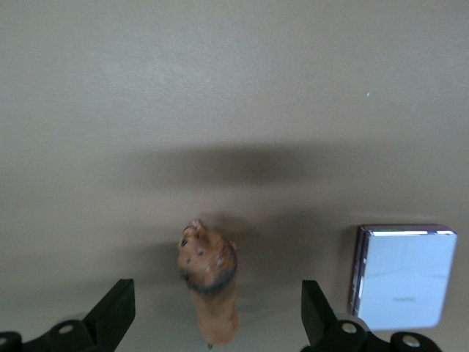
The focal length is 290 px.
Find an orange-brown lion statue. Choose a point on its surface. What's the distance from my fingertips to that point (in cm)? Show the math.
Where the fingertips would meet: at (218, 286), depth ~ 16.4 cm
Orange-brown lion statue: at (209, 294), depth ~ 16.6 cm
Ahead = object depth - fingertip depth = 16.6 - 16.4 = 0.2 cm
Right of the fingertips ~ -0.5 cm
Down from the fingertips ~ 0.5 cm
Distance = sqrt(ahead**2 + right**2 + down**2) = sqrt(0.2**2 + (-0.5)**2 + 0.5**2) = 0.7 cm
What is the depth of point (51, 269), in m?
0.220
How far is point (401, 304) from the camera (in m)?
0.225
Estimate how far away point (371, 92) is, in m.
0.204
